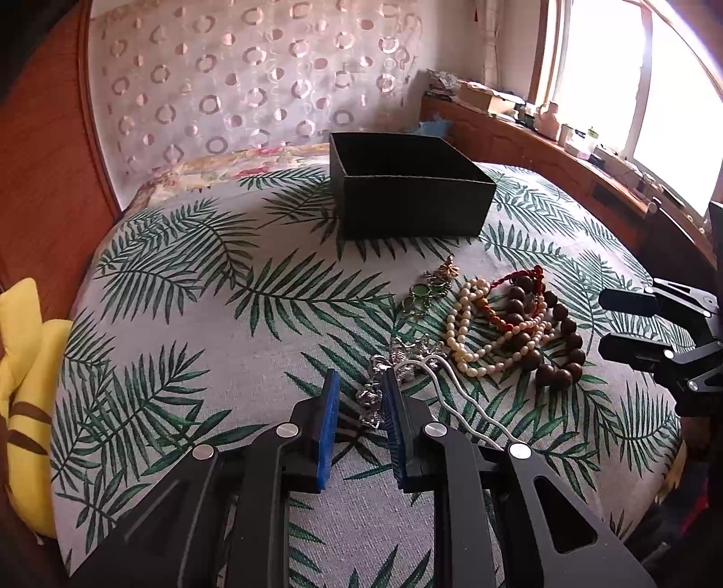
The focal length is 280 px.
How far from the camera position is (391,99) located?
1687mm

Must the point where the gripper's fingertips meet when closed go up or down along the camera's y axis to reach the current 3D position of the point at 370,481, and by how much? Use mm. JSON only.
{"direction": "down", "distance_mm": 45}

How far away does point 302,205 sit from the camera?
10.17 inches

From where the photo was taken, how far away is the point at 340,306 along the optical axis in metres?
0.18

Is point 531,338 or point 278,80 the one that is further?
point 278,80

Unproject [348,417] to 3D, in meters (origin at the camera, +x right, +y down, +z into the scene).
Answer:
(-0.006, 0.054, 0.131)

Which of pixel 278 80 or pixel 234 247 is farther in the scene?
pixel 278 80

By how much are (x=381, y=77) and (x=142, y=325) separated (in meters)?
2.22

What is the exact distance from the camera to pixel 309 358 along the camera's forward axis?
0.15 meters

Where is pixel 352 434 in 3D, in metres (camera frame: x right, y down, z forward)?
(-0.004, 0.062, 0.126)

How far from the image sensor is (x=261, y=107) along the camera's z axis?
147.0cm

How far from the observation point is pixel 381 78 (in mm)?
1534

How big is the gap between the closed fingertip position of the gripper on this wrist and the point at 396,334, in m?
0.04

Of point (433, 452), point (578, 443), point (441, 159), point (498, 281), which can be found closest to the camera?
point (433, 452)

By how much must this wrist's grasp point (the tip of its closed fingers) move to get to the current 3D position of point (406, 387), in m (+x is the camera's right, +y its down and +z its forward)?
(0.024, 0.008, 0.013)

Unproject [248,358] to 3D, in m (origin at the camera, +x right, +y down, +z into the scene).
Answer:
(-0.064, 0.029, 0.149)

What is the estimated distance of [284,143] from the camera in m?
1.75

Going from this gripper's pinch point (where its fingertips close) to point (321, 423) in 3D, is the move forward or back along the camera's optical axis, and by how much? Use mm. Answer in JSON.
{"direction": "back", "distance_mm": 55}

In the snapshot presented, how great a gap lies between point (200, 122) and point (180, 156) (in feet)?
0.96

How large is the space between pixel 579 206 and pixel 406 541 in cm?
49.8

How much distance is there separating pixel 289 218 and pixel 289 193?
5.5cm

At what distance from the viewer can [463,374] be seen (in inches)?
5.89

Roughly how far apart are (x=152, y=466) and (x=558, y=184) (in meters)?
1.62

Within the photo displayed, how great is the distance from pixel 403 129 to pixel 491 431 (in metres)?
2.36

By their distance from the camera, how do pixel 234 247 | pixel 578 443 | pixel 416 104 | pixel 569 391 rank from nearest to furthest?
pixel 578 443 → pixel 569 391 → pixel 234 247 → pixel 416 104

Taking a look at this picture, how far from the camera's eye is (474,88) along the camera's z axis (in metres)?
1.27
